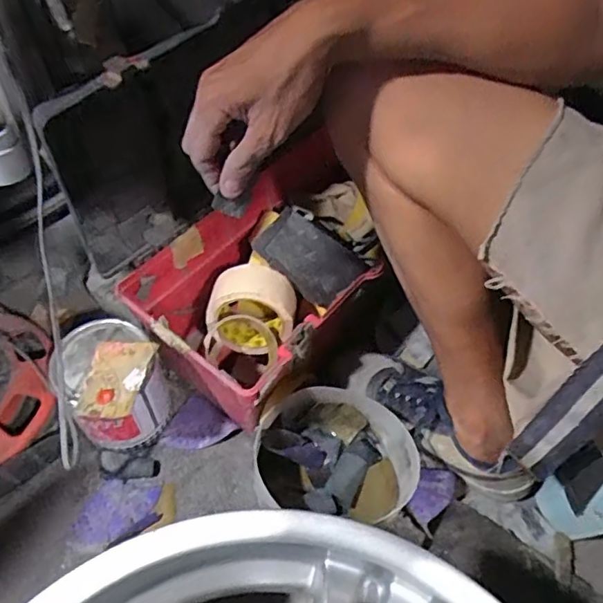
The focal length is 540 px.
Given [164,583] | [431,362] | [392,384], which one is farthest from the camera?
[431,362]

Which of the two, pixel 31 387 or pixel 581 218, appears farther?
pixel 31 387

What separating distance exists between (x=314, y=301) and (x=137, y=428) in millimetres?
246

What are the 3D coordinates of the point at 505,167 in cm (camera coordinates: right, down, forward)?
(15.1, -9.9, 40.2)

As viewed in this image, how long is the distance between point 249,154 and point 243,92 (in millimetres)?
46

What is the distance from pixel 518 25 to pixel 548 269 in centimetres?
17.5

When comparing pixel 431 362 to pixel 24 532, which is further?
pixel 431 362

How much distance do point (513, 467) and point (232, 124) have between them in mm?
434

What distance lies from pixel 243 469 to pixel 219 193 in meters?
0.34

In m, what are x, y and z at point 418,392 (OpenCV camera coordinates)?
(0.134, 0.104, 0.620)

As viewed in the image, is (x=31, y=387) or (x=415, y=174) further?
(x=31, y=387)

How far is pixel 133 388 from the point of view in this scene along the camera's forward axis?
0.52 metres

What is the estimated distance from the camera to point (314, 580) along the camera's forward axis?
0.41 metres

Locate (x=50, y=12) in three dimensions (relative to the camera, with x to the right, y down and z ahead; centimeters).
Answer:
(-19.3, -22.3, 41.9)

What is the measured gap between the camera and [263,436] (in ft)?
1.87

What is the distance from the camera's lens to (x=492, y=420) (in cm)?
54.2

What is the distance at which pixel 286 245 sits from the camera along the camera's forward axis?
635mm

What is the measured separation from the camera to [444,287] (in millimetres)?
491

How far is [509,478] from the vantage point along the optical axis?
0.58 metres

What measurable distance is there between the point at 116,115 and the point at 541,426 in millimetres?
429

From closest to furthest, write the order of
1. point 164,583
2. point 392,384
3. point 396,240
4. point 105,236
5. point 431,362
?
1. point 164,583
2. point 396,240
3. point 105,236
4. point 392,384
5. point 431,362

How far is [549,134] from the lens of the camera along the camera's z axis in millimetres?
399

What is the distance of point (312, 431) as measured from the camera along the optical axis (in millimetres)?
627
